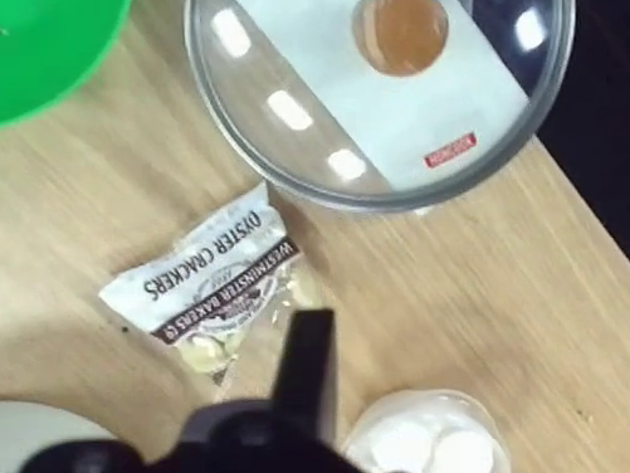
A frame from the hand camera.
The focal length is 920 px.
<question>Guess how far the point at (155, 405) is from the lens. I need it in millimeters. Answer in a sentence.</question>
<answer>The point at (155, 405) sits 515 mm from the camera.</answer>
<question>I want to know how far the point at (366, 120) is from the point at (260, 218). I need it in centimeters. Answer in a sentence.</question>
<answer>Measured in 3D, the distance from the point at (366, 120) to the point at (260, 218) is 9.0 cm.</answer>
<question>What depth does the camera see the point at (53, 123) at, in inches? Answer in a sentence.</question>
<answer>Seen from the camera, the point at (53, 123) lies at a depth of 18.6 in.</answer>
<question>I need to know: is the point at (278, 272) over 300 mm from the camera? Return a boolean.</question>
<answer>true</answer>
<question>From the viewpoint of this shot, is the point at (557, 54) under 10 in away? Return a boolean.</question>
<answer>false</answer>
